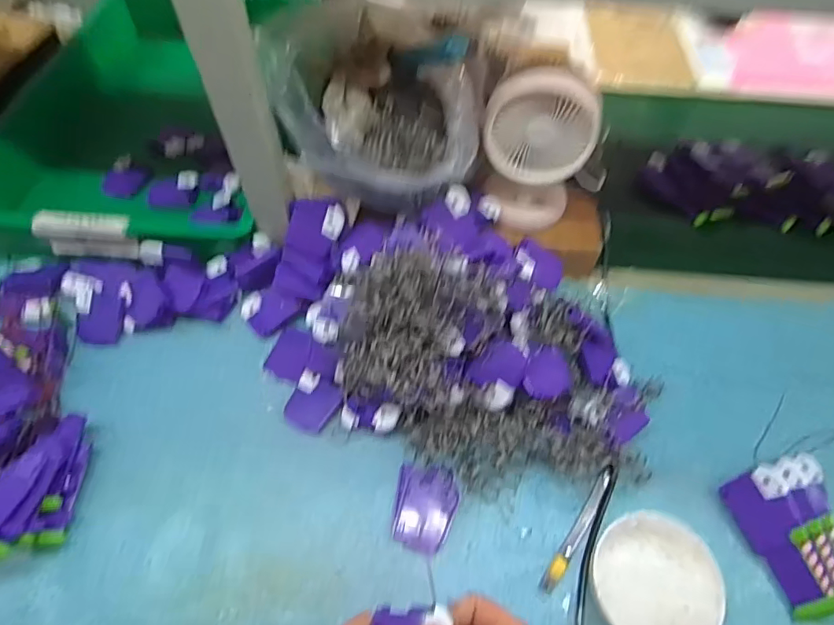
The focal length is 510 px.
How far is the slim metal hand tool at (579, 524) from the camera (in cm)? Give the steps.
Opposite edges: (613, 468), (544, 592)
Physical span across the line of sight ≈ 13.0 cm
Apparent span = √((613 − 544)² + (592 − 468)²) = 142 px
Distance = focal length × physical span ÷ apparent span = 510 × 13.0 ÷ 142 = 46.7 cm
